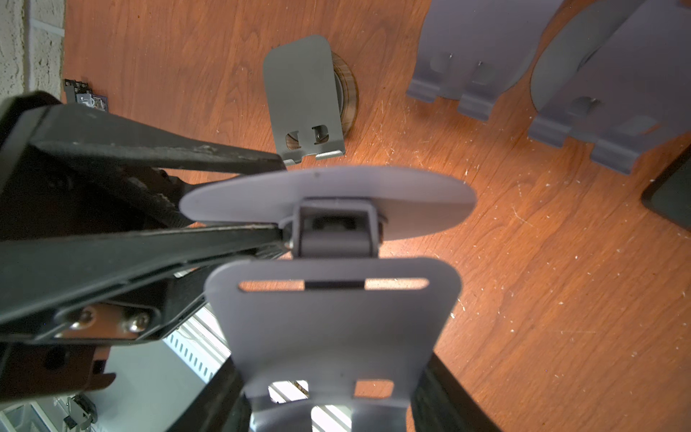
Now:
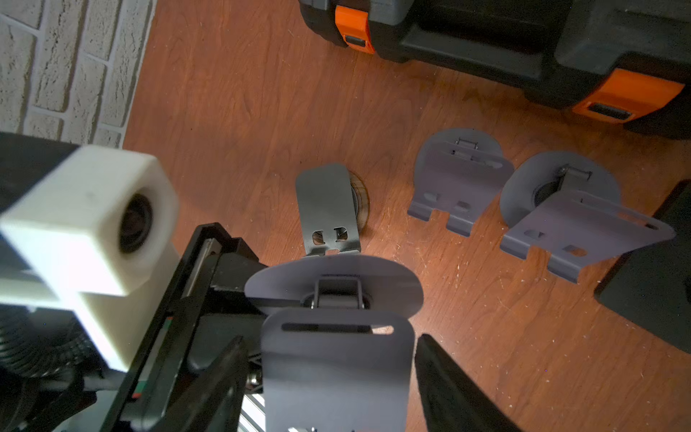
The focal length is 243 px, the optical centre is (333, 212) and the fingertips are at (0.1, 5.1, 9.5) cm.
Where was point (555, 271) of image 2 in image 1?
[602, 160]
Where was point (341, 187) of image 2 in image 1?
[323, 68]
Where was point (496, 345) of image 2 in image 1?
[503, 264]
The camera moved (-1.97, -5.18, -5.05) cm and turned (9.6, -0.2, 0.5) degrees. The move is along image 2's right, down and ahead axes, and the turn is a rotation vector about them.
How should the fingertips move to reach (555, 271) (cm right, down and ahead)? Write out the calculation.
In image 1: (602, 160)
Lens distortion: small, but non-square pixels can throw off triangulation
Depth ≈ 20.3 cm
Right of the camera ≈ 18.6 cm
Down from the camera ≈ 4.6 cm
From the fingertips = (right, down, depth) - fingertips = (18.6, 4.6, 20.3) - (0.1, 5.1, 9.5) = (18.5, -0.5, 10.8) cm
Between the fingers? no
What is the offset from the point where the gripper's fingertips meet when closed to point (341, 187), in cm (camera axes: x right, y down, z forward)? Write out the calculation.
In image 1: (323, 68)
Lens distortion: small, but non-square pixels can throw off triangulation
Depth ≈ 27.7 cm
Right of the camera ≈ 0.9 cm
Down from the camera ≈ -2.6 cm
From the fingertips = (right, down, depth) - fingertips = (0.9, -2.6, 27.7) - (0.1, 5.1, 9.5) = (0.8, -7.7, 18.2) cm
Between the fingers? no
